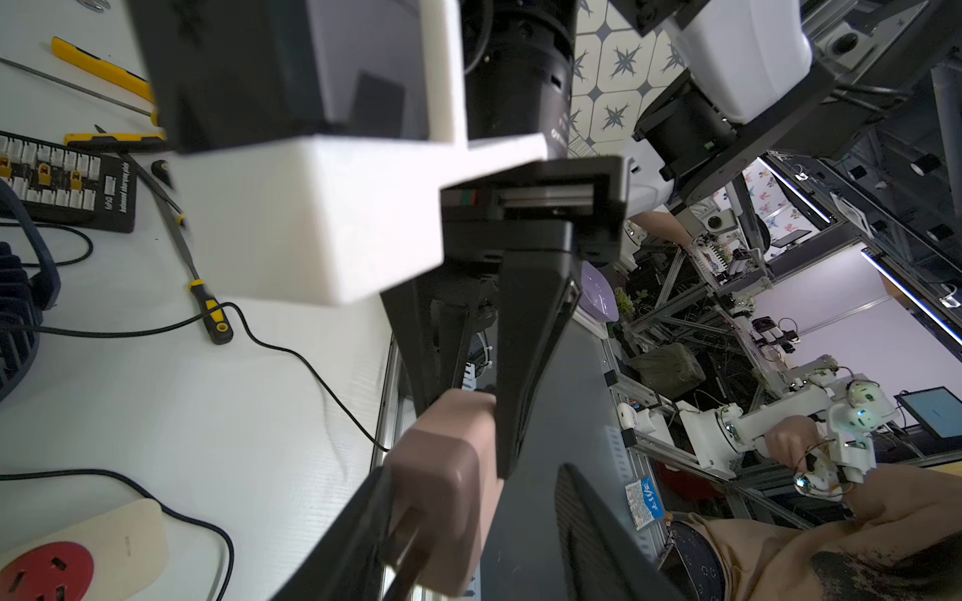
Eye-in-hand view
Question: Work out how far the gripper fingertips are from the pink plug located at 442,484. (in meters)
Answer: 0.012

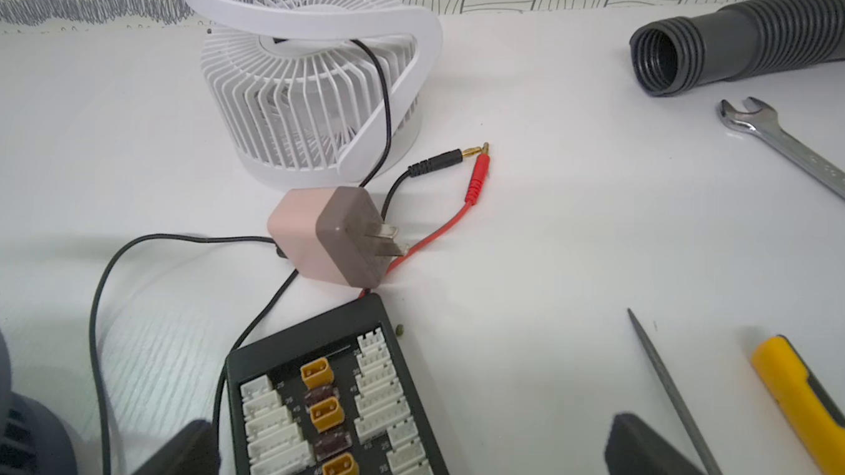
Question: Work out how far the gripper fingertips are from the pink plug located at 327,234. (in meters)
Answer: 0.093

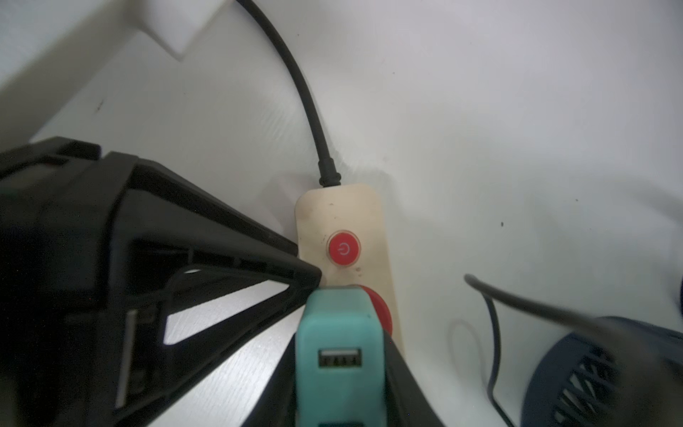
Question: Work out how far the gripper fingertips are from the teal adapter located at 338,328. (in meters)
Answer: 0.028

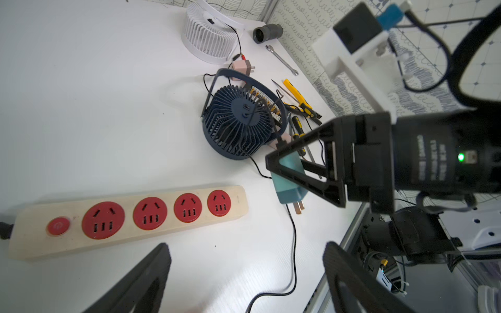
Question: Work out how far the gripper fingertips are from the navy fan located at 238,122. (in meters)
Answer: 0.238

